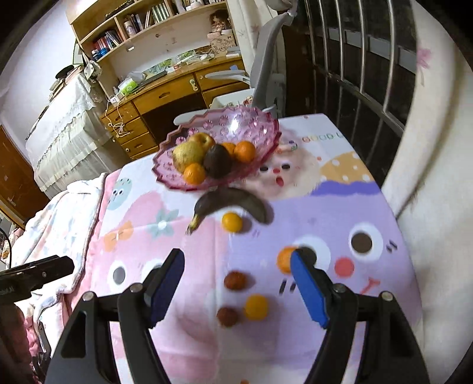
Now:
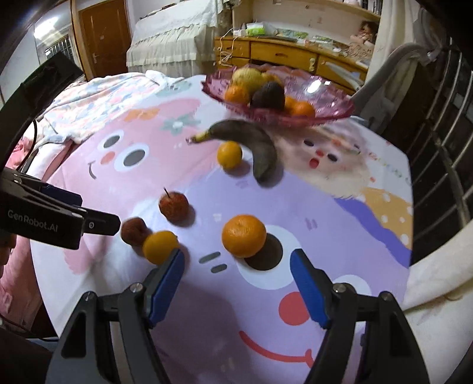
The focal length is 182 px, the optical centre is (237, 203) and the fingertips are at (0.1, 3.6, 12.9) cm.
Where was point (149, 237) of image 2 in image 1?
[244, 307]
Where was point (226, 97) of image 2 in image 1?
[188, 181]
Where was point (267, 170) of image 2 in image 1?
[265, 213]
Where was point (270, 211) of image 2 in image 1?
[288, 234]
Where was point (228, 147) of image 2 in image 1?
[227, 217]
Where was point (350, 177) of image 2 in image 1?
[307, 171]
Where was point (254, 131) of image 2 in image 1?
[230, 192]
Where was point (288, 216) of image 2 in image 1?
[298, 228]
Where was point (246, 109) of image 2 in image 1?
[214, 182]
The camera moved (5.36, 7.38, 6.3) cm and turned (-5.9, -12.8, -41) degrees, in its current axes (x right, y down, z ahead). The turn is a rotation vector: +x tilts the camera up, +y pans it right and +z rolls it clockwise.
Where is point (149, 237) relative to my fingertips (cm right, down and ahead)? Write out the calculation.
Match in image 1: (244, 307)
Lens distortion: noticeable, but triangulation still works here
Corrected for the turn = (244, 307) rotated by (5.9, 12.8, 41) degrees = (220, 278)
Shift in x = 220 - 149 = 71 px
Pixels from centre = 220 - 237 = -17 px
Depth = (focal length * move right - pixels from centre * move ahead) / shift = (182 * 5.36 - (-17) * 6.3) / 71 = (975.52 - (-107.1)) / 71 = 1082.62 / 71 = 15.2 cm
Right of the camera ≈ -8.2 cm
Down from the camera ≈ 3.1 cm
From the fingertips = (right, down, depth) - fingertips = (-8.2, 3.1, 15.2) - (0.1, 3.6, 12.9) = (-8.3, -0.5, 2.3) cm
Between the fingers? no
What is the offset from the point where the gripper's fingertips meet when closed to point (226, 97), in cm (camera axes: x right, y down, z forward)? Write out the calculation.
Match in image 1: (188, 181)
Lens distortion: too large to triangulate
Depth ≈ 24.8 cm
Right of the camera ≈ -1.8 cm
Down from the camera ≈ -16.5 cm
From the fingertips = (right, down, depth) - fingertips = (-1.8, -16.5, 24.8) - (0.1, 3.6, 12.9) = (-1.9, -20.1, 11.9) cm
Between the fingers? no
